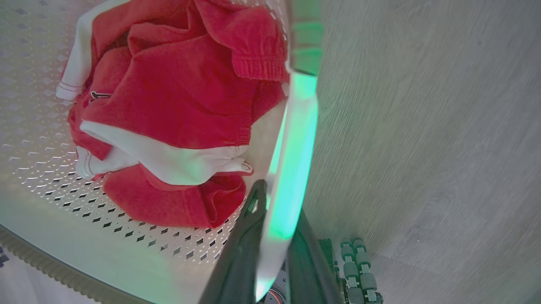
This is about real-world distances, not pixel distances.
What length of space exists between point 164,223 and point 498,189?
1.698 feet

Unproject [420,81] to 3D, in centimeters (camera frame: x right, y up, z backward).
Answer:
(23.7, 10.9, -31.8)

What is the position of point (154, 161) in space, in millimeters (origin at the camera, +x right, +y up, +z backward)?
(-78, -8, -141)

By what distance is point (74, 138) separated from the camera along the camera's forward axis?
0.612 feet

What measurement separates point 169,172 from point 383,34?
35.1cm

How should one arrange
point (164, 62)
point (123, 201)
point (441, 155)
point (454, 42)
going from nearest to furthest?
point (164, 62)
point (123, 201)
point (454, 42)
point (441, 155)

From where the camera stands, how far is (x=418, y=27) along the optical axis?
29.9cm

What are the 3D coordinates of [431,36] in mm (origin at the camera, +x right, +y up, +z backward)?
(242, 170, -299)

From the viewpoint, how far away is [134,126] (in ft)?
0.442

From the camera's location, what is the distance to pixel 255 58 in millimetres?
130

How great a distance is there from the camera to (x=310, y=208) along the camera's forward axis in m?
0.427

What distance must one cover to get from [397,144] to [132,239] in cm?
39.1

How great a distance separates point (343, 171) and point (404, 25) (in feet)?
0.819

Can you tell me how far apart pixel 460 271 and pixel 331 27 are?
0.543 m

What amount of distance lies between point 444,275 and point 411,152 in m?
0.298

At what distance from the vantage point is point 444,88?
12.39 inches

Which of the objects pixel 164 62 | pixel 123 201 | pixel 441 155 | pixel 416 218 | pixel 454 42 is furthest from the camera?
pixel 416 218

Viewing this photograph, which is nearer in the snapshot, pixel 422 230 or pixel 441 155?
pixel 441 155

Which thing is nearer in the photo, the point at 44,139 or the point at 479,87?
the point at 44,139

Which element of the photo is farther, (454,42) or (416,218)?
(416,218)

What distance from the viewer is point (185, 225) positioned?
18.6 centimetres

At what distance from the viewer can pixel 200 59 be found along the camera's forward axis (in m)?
0.140

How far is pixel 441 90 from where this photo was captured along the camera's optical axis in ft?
1.037
